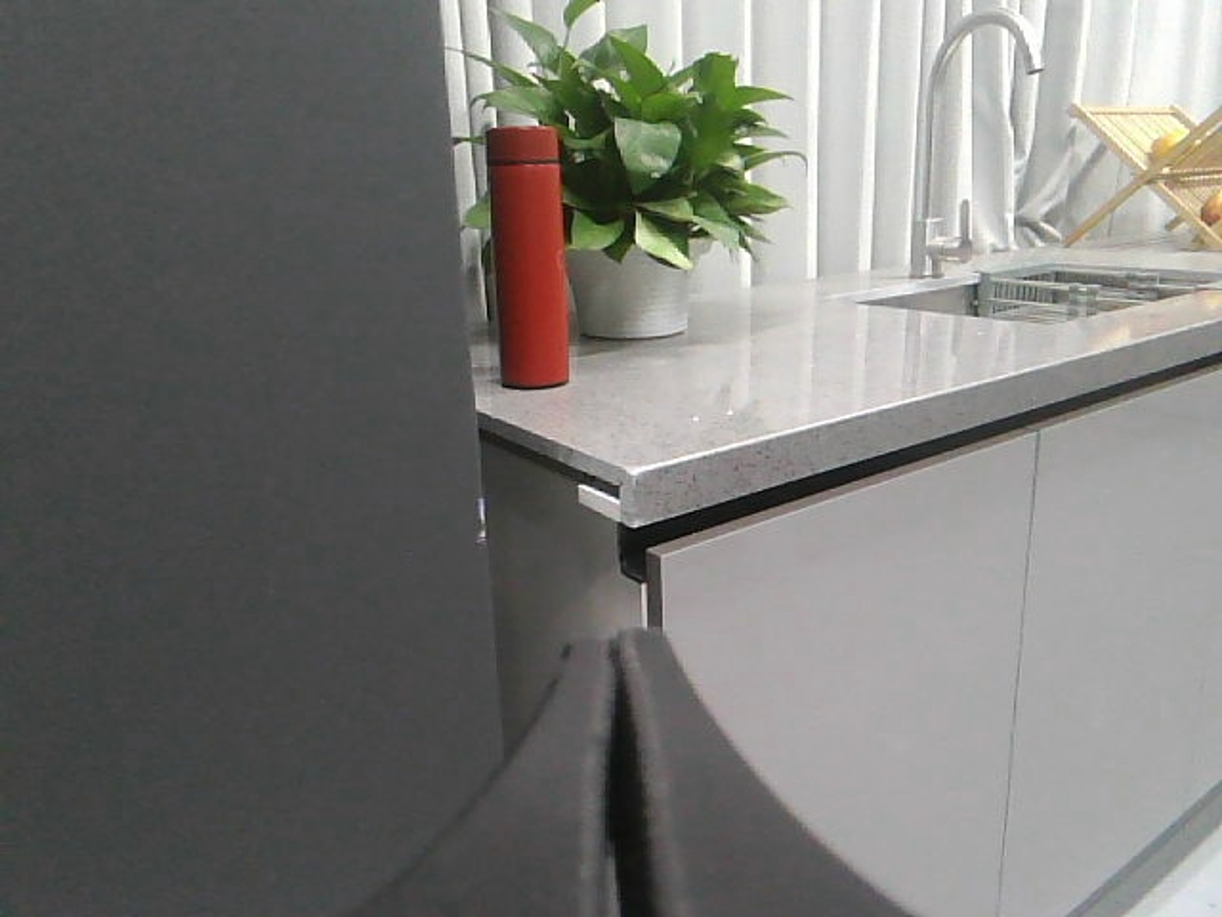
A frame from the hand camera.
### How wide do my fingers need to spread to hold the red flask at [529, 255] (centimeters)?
6.7 centimeters

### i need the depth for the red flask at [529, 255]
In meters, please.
0.875 meters

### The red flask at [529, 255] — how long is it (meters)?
0.242 meters

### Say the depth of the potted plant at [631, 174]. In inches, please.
39.5 inches

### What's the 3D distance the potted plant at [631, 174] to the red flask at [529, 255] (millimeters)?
195 millimeters

